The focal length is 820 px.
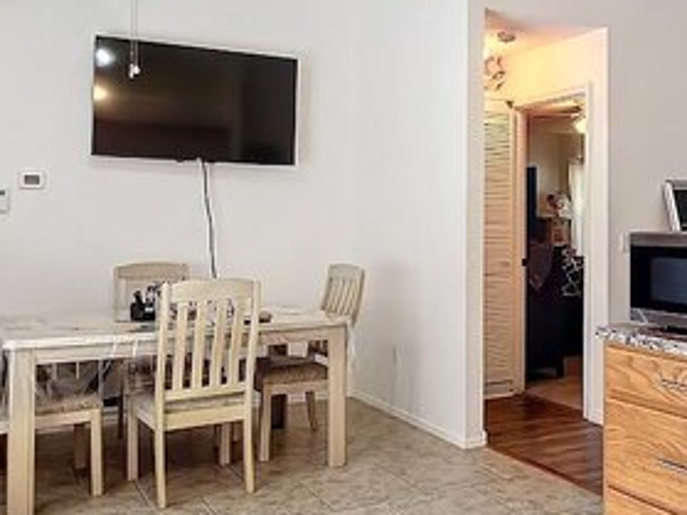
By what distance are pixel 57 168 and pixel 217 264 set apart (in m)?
1.11

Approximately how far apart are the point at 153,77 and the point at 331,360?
81.7 inches

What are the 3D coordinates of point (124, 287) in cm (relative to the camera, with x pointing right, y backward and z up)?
(-125, -491, -16)

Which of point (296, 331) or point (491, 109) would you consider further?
point (491, 109)

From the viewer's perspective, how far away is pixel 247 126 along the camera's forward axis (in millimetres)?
5216

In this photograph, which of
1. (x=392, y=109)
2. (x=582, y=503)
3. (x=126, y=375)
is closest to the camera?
(x=582, y=503)

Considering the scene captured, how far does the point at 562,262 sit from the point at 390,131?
2120 millimetres

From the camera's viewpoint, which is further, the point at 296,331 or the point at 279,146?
the point at 279,146

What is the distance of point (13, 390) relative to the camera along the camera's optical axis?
3.51 metres

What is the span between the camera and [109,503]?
12.2ft

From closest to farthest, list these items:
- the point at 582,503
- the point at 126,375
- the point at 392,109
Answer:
the point at 582,503, the point at 126,375, the point at 392,109

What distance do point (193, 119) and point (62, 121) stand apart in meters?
0.73

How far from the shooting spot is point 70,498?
3.79 m

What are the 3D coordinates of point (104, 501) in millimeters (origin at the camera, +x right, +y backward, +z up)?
(-1012, -3743, -1040)

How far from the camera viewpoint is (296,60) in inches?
213

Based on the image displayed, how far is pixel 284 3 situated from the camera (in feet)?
17.7

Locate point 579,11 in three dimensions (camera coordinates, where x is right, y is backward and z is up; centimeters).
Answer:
(140, -462, 146)

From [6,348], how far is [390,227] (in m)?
2.42

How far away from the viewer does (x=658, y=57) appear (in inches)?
191

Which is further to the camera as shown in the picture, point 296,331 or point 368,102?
point 368,102

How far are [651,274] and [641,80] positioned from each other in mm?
2666

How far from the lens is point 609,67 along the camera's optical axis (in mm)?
4691

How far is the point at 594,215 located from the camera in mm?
4706
